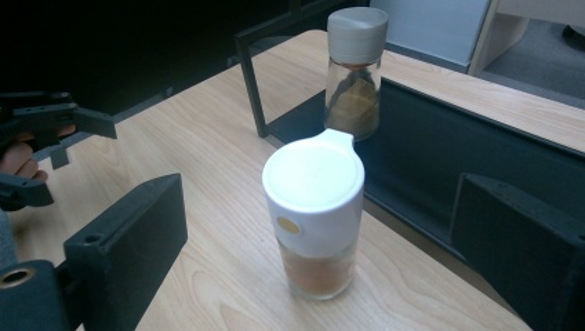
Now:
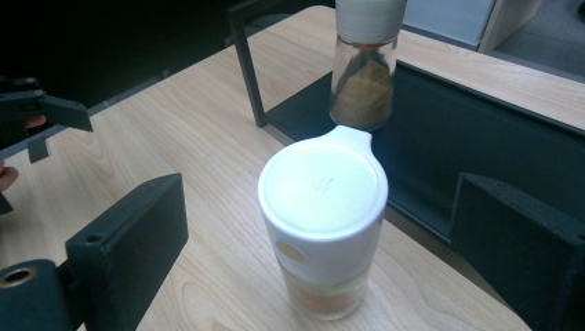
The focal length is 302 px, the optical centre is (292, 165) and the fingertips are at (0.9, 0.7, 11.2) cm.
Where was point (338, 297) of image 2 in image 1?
[328, 272]
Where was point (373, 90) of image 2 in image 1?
[361, 104]
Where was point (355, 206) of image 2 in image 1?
[339, 187]
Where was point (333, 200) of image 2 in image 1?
[322, 183]
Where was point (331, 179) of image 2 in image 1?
[320, 169]
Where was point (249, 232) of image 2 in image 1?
[251, 228]
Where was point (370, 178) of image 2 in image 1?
[351, 167]
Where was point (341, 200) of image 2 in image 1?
[328, 183]
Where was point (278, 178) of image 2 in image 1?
[278, 165]
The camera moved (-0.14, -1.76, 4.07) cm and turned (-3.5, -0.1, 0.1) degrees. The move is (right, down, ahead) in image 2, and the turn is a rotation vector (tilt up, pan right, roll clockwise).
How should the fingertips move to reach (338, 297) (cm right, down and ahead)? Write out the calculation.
Match in image 1: (328, 272)
Lens distortion: small
With the camera's turn undone = (328, 272) rotated by (3.5, 0.1, -0.1) degrees = (328, 252)
Parallax in y = 252 − 297 = -45 px
Pixels from centre = 252 − 165 = 87 px
Depth = (focal length × move down − pixels from centre × move ahead) ÷ parallax = (302 × (-1.76) − 87 × 4.07) ÷ (-45) = (-531.52 − 354.09) ÷ (-45) = -885.61 ÷ (-45) = 19.7 cm
Right of the camera = (x − centre x) × depth ÷ focal length = (338 − 292) × 19.7 ÷ 302 = 3.0 cm
Down from the camera = (y − centre y) × depth ÷ focal length = (297 − 165) × 19.7 ÷ 302 = 8.6 cm
From the fingertips = (right, down, depth) − fingertips = (3.0, 8.6, 19.7) − (0.9, 0.7, 11.2) = (2.1, 7.9, 8.5) cm
Between the fingers? no
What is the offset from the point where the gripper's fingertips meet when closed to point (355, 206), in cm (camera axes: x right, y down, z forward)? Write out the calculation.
Match in image 1: (339, 187)
Lens distortion: small
With the camera's turn undone = (339, 187) rotated by (3.5, 0.1, -0.1) degrees = (339, 168)
Parallax in y = 168 − 206 = -38 px
Pixels from centre = 168 − 165 = 3 px
Depth = (focal length × move down − pixels from centre × move ahead) ÷ parallax = (302 × (-1.76) − 3 × 4.07) ÷ (-38) = (-531.52 − 12.21) ÷ (-38) = -543.73 ÷ (-38) = 14.3 cm
Right of the camera = (x − centre x) × depth ÷ focal length = (355 − 292) × 14.3 ÷ 302 = 3.0 cm
Down from the camera = (y − centre y) × depth ÷ focal length = (206 − 165) × 14.3 ÷ 302 = 1.9 cm
From the fingertips = (right, down, depth) − fingertips = (3.0, 1.9, 14.3) − (0.9, 0.7, 11.2) = (2.1, 1.2, 3.1) cm
Between the fingers? no
